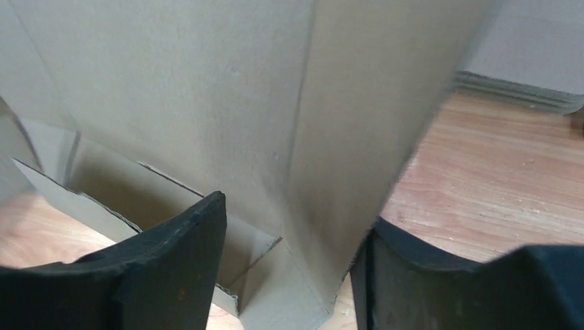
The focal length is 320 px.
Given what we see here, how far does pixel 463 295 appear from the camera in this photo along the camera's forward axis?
1.86 inches

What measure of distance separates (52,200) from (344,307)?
23.5 cm

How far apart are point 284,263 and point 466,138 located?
14.5 cm

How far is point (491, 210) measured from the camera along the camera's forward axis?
7.77 inches

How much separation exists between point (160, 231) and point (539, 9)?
0.742 ft

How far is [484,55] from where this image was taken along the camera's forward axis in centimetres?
16.3

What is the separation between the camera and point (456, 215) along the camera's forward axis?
0.659ft

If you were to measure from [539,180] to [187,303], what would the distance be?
21.1cm

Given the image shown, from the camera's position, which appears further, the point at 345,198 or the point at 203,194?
the point at 203,194

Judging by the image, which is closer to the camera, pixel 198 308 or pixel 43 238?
pixel 198 308

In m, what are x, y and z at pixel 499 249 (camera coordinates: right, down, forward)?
(0.130, 0.053, 0.196)

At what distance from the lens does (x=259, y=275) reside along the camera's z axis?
219 millimetres

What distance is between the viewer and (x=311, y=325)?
0.214 meters

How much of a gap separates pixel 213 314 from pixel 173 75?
168mm

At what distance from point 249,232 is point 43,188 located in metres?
0.167

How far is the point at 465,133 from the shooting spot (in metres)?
0.202

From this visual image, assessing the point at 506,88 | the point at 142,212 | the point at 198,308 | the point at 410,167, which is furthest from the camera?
the point at 142,212

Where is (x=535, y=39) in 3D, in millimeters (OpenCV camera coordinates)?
(132, -68, 167)

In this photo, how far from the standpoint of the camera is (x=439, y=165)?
0.204 meters

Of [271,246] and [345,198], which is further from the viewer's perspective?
[271,246]

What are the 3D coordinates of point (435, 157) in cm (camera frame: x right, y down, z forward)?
(9.4, -0.5, 20.4)

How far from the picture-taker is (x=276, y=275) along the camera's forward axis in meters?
0.216

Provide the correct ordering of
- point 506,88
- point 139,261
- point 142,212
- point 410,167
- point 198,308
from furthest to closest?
1. point 142,212
2. point 410,167
3. point 506,88
4. point 198,308
5. point 139,261
